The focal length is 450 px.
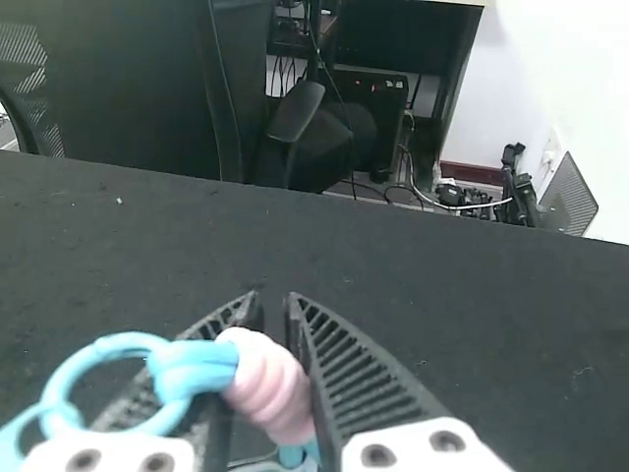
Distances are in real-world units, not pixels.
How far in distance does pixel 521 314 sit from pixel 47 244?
33.2 centimetres

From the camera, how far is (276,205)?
1.166ft

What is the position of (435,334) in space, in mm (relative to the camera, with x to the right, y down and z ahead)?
(79, 64, 277)

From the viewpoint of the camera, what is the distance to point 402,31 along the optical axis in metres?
1.114

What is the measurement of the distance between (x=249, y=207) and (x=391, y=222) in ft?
0.368

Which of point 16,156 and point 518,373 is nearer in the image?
point 518,373

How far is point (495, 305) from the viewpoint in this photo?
29.2 cm

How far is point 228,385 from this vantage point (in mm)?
98

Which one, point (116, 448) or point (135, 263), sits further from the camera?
point (135, 263)

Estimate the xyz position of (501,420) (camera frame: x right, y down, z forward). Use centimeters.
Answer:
(10.5, 10.2, 24.3)

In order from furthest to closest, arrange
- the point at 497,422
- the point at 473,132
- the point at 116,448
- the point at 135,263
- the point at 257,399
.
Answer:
the point at 473,132 → the point at 135,263 → the point at 497,422 → the point at 257,399 → the point at 116,448

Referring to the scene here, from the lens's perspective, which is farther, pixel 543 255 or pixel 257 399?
pixel 543 255

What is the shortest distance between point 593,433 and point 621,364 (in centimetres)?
5.2

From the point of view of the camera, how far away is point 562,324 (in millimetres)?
284

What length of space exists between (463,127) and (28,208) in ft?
3.585

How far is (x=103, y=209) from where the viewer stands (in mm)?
351

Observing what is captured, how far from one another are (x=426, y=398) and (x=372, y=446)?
19mm

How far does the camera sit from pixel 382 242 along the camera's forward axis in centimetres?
32.9

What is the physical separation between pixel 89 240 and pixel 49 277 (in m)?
0.038

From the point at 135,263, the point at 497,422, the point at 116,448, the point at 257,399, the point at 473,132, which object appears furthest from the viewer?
the point at 473,132

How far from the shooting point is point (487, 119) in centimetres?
117.7

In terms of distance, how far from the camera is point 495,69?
1.104 m

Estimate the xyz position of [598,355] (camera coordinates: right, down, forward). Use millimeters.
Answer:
(174, 74, 269)
